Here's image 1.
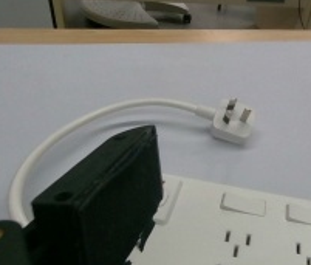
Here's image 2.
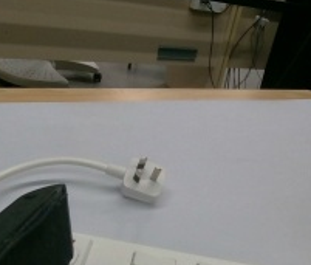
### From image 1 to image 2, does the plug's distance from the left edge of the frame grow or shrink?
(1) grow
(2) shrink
(2)

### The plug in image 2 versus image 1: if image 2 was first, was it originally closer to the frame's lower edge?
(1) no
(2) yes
(2)

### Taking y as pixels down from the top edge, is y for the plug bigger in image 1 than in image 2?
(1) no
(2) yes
(1)

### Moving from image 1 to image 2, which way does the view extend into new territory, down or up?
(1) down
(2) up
(2)

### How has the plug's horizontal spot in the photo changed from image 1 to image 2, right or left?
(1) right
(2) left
(2)

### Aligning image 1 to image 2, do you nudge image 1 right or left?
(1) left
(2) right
(1)

